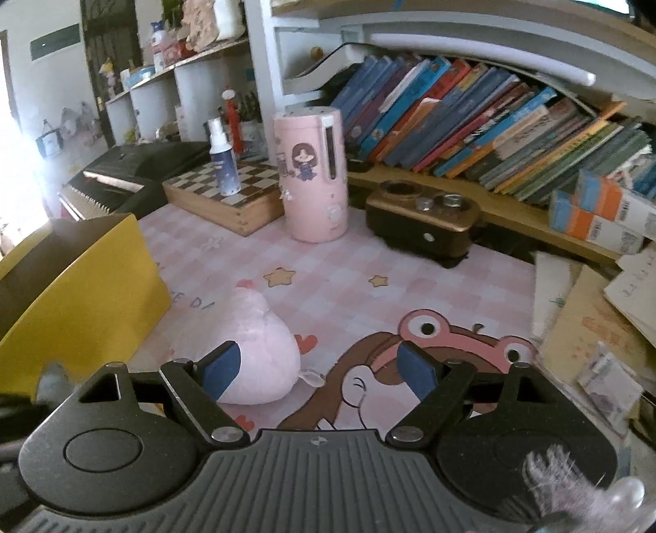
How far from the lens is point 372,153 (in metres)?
0.499

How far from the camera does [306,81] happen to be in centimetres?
44.3

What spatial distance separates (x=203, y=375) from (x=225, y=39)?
59.8cm

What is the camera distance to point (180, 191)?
20.49 inches

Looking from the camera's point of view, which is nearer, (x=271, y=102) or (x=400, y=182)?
(x=400, y=182)

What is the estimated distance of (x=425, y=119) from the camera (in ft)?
1.338

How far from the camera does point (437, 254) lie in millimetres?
341

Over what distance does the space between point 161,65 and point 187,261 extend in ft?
2.552

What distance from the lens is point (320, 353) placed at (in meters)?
0.266

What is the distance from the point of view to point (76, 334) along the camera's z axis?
206mm

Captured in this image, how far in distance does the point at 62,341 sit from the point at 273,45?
50.0 cm

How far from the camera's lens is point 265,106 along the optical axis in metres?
0.473

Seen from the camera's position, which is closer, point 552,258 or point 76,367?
point 76,367

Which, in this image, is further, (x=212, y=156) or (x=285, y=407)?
(x=212, y=156)

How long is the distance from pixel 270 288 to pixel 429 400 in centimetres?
28.7

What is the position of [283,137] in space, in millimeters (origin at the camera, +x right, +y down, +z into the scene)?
(-39, -156, 329)

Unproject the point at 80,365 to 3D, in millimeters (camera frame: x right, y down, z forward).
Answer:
(-217, 85, 209)

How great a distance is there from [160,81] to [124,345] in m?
1.146

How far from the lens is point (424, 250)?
35.1 cm

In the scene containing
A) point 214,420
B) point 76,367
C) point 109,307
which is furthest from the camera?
point 109,307

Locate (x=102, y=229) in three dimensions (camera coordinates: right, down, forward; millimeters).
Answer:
(-252, -50, 293)

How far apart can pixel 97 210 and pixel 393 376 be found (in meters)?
0.773

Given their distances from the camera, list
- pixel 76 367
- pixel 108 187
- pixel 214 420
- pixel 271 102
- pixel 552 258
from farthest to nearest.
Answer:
pixel 108 187 → pixel 271 102 → pixel 552 258 → pixel 76 367 → pixel 214 420
